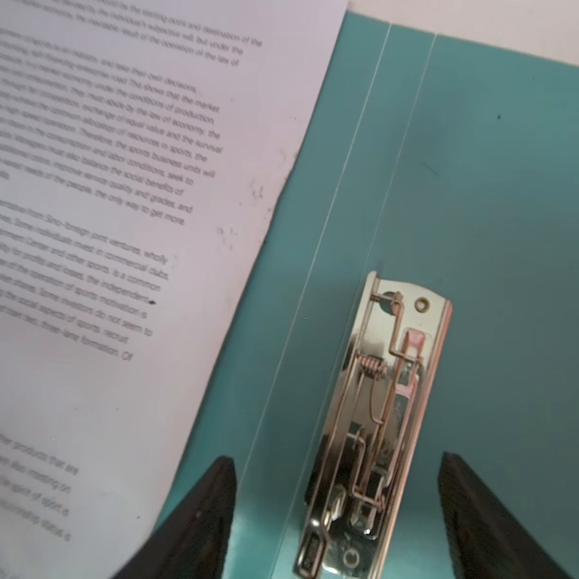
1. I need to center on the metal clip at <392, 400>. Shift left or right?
right
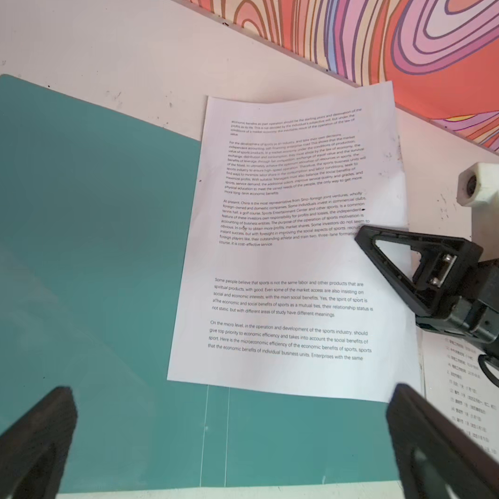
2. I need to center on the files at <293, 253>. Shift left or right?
right
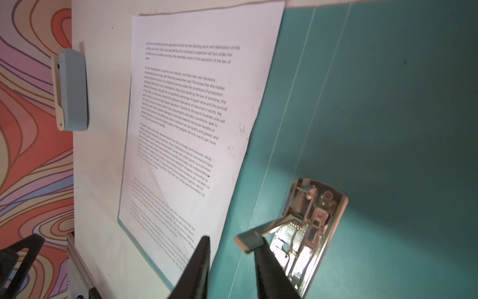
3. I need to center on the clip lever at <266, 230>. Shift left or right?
right
